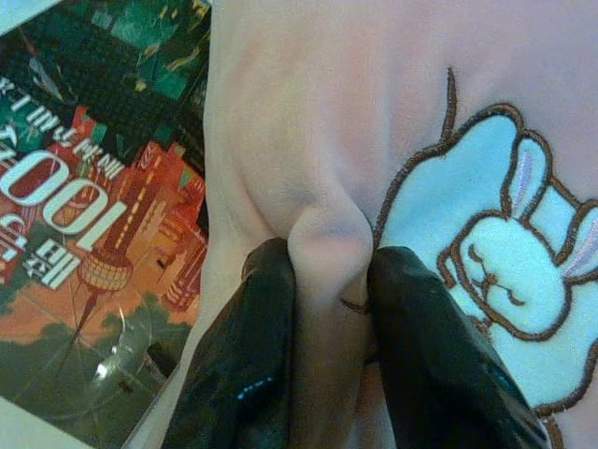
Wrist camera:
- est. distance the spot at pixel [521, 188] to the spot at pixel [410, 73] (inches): 2
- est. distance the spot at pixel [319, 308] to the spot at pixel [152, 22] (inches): 7
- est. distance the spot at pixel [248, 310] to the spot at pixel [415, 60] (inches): 3
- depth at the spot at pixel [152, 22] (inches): 8
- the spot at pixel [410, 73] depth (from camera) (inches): 4
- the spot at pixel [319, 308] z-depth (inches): 3
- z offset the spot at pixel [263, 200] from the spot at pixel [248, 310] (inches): 1
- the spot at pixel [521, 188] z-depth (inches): 4
